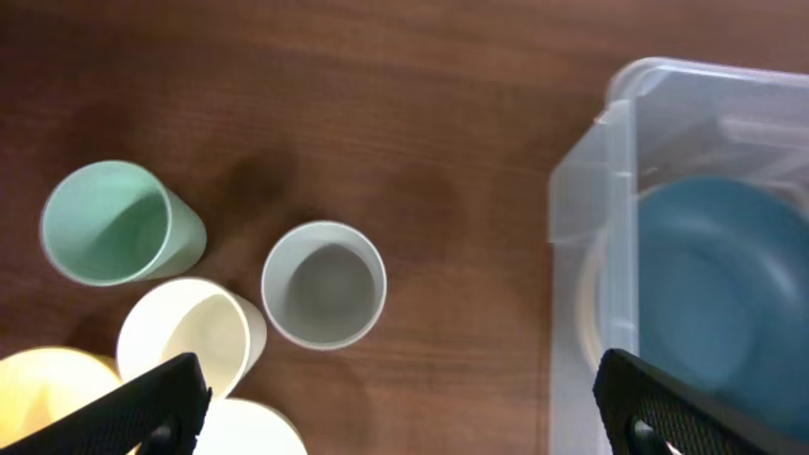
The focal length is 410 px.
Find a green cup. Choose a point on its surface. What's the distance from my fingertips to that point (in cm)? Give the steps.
Where the fingertips would meet: at (401, 373), depth: about 9.5 cm
Green cup: at (121, 233), depth: about 30.9 cm
Ahead = object depth - fingertip depth = 30.9 - 9.5 = 21.4 cm
Right of the fingertips: about -21.4 cm
Down from the fingertips: about -3.0 cm
Total distance = sqrt(ahead^2 + right^2 + down^2) = sqrt(21.4^2 + (-21.4)^2 + (-3.0)^2) = 30.4 cm
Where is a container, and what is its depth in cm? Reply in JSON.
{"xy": [698, 119], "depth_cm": 26.9}
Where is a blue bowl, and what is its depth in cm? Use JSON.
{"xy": [723, 250], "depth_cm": 33.0}
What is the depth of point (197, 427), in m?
0.093
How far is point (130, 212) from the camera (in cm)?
30.9
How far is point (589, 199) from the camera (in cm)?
26.0
